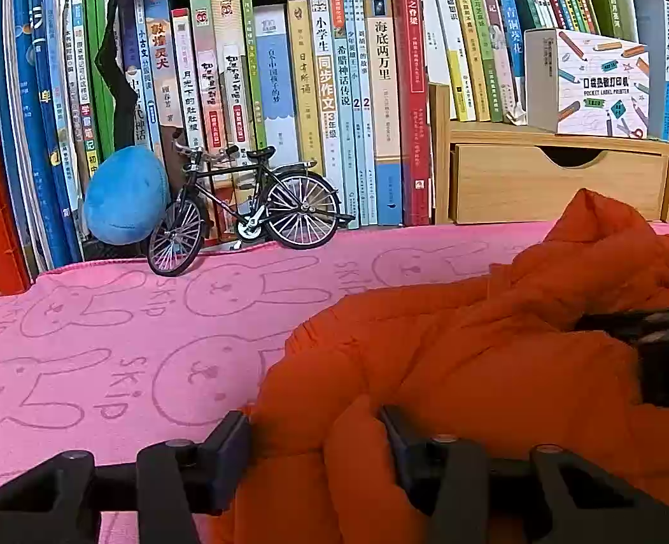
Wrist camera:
Q1. quick q: pixel (160, 415) under 15 cm from the cam?
A1. no

Q2. Check which of pixel (79, 439) and pixel (12, 188) is farther from the camera.
A2. That's pixel (12, 188).

Q3. Estimate the true distance between pixel (464, 113) and pixel (79, 439).
A3. approx 40 cm

Q4. Assess if pixel (429, 42) is at a larger distance from the camera than pixel (192, 39).
A4. yes

Q5. Report the point-to-point distance between pixel (495, 65) and pixel (12, 188).
A5. 44 cm or so.

Q6. Between pixel (429, 42) and pixel (192, 39), what's the distance?
A6. Best guess: 21 cm.

Q7. Pixel (495, 65) is how far from the camera?
A7. Pixel (495, 65) sits about 40 cm away.

